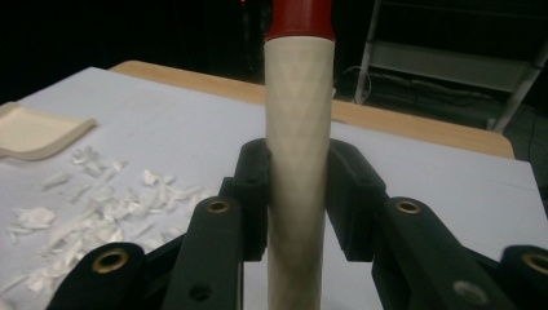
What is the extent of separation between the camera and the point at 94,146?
1.317ft

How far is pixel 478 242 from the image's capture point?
273 millimetres

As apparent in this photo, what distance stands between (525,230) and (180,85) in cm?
57.3

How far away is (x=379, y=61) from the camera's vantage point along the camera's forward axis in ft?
5.093

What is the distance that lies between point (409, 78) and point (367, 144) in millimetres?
1472

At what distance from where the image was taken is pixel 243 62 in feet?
6.041

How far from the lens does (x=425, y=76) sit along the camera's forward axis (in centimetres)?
157.6

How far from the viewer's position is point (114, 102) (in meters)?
0.495

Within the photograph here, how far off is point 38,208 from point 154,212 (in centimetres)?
13.4

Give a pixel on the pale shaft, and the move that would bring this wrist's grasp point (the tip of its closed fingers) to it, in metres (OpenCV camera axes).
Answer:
(297, 160), offset (-0.001, -0.005, -0.024)

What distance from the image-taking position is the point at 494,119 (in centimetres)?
155.5

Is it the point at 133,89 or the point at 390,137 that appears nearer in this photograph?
the point at 390,137

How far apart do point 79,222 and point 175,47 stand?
137.4cm

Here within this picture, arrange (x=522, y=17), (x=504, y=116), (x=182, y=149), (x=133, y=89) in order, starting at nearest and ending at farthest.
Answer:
(x=182, y=149)
(x=133, y=89)
(x=522, y=17)
(x=504, y=116)

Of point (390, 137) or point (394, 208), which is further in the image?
point (390, 137)

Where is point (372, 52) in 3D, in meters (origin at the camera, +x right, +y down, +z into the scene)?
(0.545, -0.563, 1.537)

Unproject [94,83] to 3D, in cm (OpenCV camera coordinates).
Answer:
(-35.4, -14.2, 55.4)

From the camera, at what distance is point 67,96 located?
51.7cm
